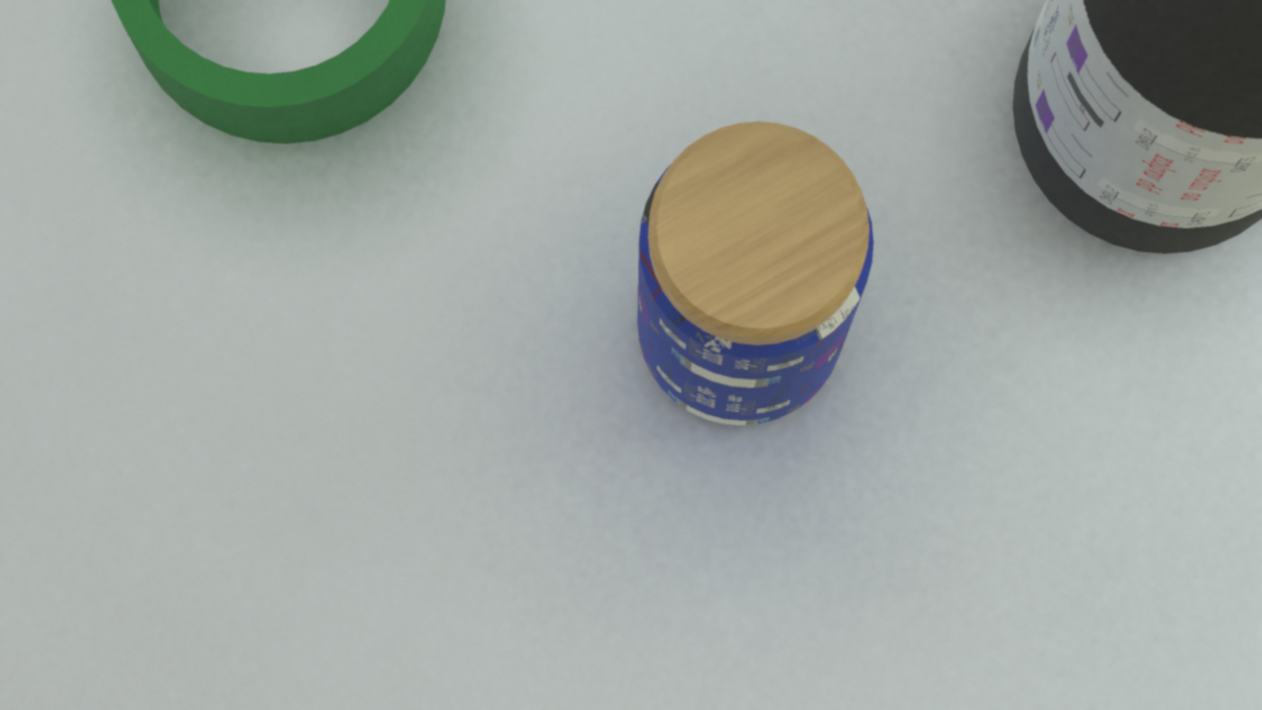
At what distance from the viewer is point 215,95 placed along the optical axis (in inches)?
39.24

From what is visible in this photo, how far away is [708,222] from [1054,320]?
0.182 m

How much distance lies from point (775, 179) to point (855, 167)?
15.7cm

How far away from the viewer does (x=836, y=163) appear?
0.890 metres

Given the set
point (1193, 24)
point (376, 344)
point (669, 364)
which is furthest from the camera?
point (376, 344)

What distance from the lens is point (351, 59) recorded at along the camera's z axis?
99.8 centimetres

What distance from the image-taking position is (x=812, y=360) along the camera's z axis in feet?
3.071

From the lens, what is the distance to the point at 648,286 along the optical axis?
0.905 metres

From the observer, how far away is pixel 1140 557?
1.025 meters

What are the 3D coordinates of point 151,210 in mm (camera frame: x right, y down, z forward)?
(-140, -42, 1041)

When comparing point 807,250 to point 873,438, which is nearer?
point 807,250

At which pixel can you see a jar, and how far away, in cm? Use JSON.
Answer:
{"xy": [751, 271], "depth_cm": 88.6}

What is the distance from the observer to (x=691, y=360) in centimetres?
93.6

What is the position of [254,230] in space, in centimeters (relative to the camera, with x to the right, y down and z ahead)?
(-11.0, -3.7, 104.0)

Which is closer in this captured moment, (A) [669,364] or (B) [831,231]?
(B) [831,231]

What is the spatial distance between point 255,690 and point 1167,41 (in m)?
0.342

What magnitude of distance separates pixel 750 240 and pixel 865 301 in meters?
0.155

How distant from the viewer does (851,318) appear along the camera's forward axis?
36.58 inches
